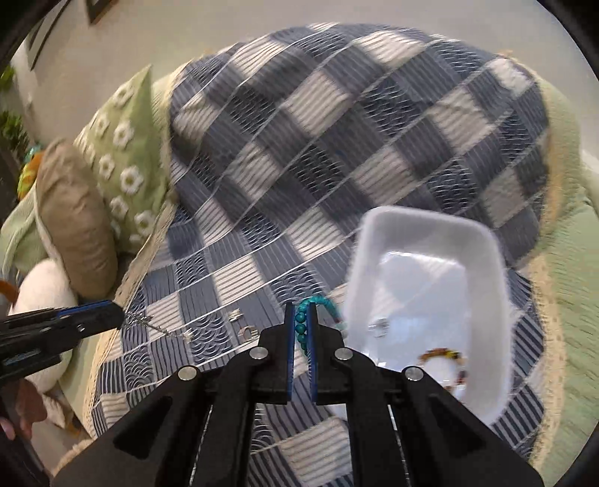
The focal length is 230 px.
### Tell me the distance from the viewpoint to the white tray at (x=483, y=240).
about 26 centimetres

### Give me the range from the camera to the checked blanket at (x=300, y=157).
about 32 centimetres

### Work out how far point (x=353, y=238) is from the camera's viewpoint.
about 37 centimetres

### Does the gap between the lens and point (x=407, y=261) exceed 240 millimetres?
yes

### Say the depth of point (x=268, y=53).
about 25 centimetres

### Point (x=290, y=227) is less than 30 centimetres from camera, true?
no

